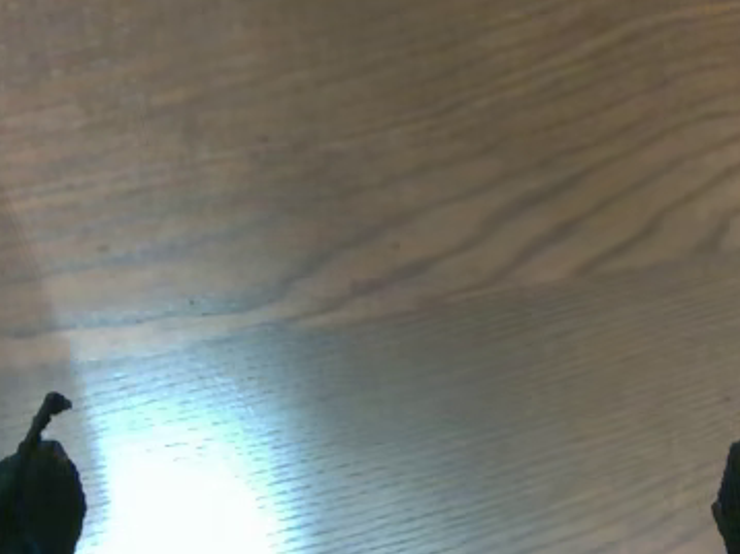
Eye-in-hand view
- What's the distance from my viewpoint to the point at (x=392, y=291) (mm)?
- ~328 mm
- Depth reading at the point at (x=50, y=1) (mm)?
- ~289 mm
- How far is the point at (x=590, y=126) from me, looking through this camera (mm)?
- ~321 mm
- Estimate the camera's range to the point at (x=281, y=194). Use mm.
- ~314 mm
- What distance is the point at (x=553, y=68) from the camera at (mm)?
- ~314 mm
